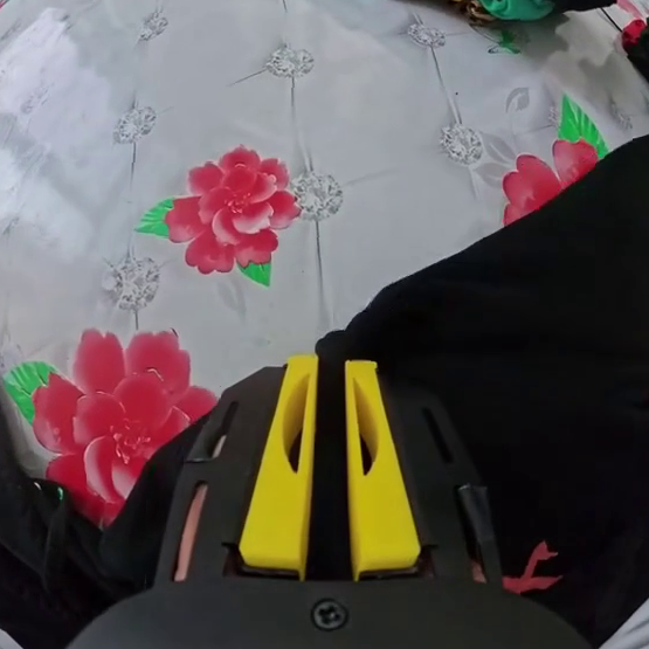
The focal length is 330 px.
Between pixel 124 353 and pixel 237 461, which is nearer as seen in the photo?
pixel 237 461

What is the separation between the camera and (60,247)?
164mm

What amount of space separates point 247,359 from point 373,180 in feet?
0.397

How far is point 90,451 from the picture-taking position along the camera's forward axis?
6.00 inches

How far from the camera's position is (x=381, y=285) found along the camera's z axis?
0.172 metres

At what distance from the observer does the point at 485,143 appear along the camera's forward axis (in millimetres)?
188

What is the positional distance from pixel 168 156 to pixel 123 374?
0.425ft

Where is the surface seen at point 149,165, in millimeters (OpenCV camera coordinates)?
(-106, -98, 173)

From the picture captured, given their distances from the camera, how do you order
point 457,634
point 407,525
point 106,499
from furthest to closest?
point 106,499
point 407,525
point 457,634

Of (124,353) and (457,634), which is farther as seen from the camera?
(124,353)

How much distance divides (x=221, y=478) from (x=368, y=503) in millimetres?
36

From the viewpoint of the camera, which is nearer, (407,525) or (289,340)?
(407,525)

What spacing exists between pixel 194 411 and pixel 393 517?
0.127m

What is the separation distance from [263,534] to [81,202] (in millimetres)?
215

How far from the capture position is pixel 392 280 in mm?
173

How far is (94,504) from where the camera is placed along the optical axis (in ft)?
0.488

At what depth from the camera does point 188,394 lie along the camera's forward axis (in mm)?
160

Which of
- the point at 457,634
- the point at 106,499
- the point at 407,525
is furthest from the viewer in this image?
the point at 106,499

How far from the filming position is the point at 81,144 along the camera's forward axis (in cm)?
17.3

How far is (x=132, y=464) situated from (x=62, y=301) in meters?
0.105

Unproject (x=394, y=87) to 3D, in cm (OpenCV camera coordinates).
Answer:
(4.5, -16.0, 18.8)

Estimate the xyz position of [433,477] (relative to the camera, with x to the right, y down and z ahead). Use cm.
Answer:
(2.7, 3.7, 7.2)

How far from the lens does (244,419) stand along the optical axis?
9.0 centimetres
